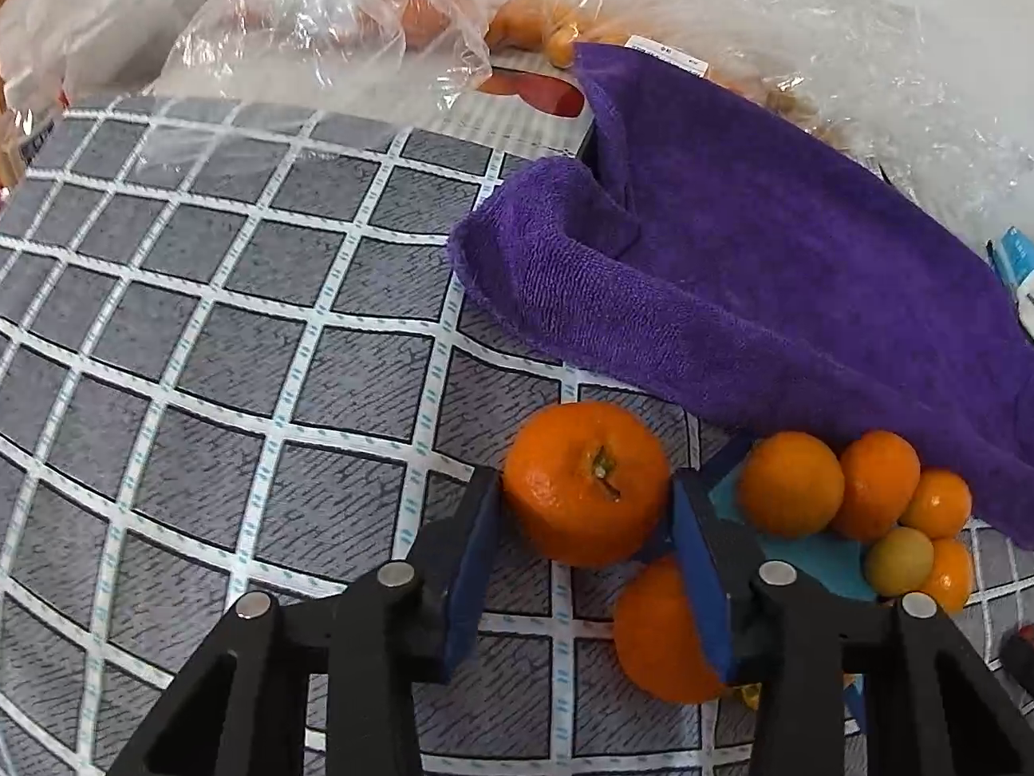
What's the distance to the grey checked cloth from the camera position?
a. 16.3 centimetres b. 23.6 centimetres c. 7.8 centimetres d. 11.3 centimetres
Answer:
d
What's the grasp width for the large orange?
a. 7.0 centimetres b. 3.9 centimetres
Answer:
b
What's the distance between the grey checked cloth seen at x=193, y=360 and the large orange seen at x=586, y=492?
a. 6.3 centimetres b. 12.2 centimetres
Answer:
b
